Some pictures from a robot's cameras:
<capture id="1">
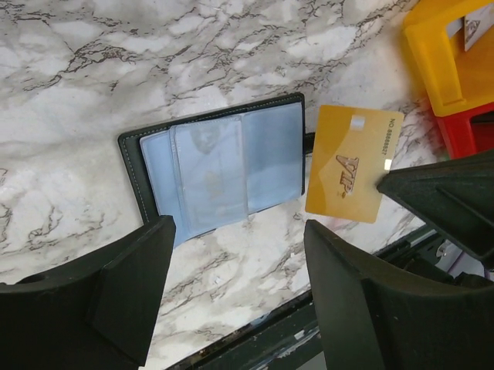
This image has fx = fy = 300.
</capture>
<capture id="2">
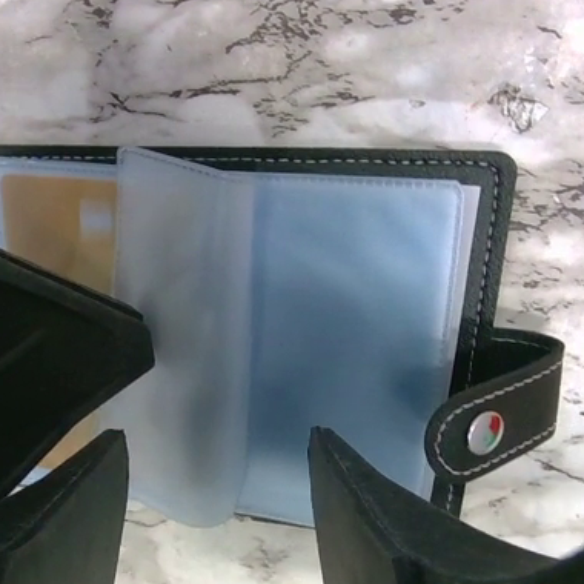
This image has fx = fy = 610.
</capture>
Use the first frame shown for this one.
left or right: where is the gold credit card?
right

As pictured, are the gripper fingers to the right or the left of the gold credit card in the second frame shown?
right

